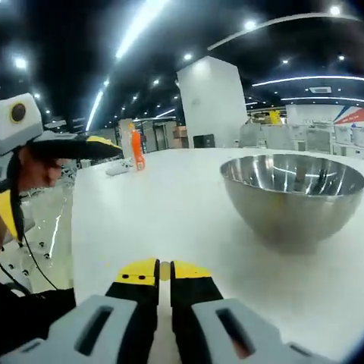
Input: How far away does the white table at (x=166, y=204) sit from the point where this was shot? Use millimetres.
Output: 335 millimetres from the camera.
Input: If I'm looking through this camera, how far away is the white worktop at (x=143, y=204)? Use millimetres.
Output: About 349 millimetres.
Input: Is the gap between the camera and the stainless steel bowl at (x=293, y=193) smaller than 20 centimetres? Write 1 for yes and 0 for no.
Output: 1
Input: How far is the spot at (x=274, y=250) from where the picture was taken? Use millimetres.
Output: I'd say 158 millimetres.
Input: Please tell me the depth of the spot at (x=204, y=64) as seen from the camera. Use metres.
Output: Close to 2.598 metres.
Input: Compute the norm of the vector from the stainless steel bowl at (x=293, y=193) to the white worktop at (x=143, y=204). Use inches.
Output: Roughly 12.1 inches.
